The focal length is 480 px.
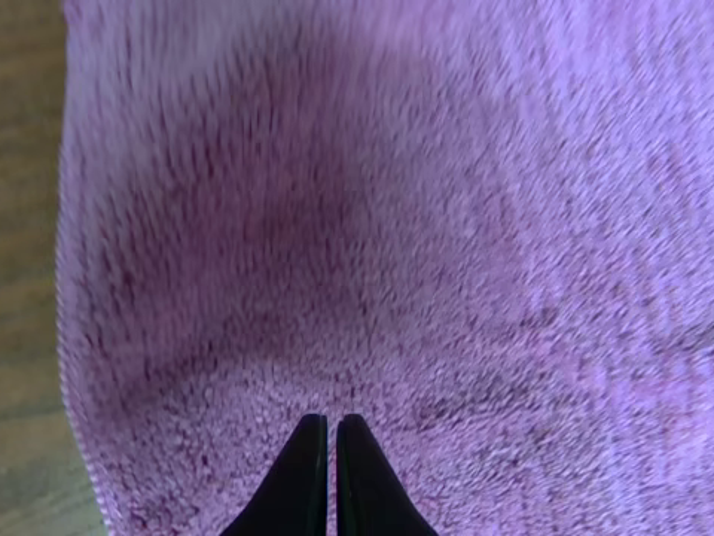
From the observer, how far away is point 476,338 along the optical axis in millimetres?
137

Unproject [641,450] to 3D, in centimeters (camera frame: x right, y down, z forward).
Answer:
(8.5, 5.5, 14.9)

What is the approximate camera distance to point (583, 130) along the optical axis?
5.71 inches

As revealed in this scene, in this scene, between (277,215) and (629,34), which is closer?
(277,215)

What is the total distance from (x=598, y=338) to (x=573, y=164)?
0.05m

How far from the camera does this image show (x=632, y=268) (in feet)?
0.48

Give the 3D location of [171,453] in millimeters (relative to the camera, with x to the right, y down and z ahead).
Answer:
(-47, 47, 119)

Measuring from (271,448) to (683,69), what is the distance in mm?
165

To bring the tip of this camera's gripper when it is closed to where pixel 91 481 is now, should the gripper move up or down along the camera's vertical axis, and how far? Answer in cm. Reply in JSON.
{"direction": "down", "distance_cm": 2.2}

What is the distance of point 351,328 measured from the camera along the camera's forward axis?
5.09 inches

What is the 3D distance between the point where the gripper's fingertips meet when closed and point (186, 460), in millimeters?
47

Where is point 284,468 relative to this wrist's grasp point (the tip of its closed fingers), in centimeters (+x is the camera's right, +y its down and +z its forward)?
(-0.4, -0.5, -2.6)

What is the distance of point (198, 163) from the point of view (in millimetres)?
120

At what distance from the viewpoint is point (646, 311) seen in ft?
0.49

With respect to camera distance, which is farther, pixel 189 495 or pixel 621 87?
pixel 621 87

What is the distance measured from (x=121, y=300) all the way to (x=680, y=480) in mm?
171

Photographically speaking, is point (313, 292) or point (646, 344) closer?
point (313, 292)

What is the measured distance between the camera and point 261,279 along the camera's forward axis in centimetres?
12.4

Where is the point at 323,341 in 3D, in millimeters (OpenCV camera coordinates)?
(-9, 19, 128)

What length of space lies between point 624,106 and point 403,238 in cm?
8.0

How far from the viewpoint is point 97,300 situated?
0.382 ft

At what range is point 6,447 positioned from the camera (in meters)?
0.12

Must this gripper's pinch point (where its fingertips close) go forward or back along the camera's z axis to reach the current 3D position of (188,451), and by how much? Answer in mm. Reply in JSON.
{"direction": "forward", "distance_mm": 25}

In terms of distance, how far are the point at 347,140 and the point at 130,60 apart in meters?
0.06

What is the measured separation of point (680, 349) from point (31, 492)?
0.19m
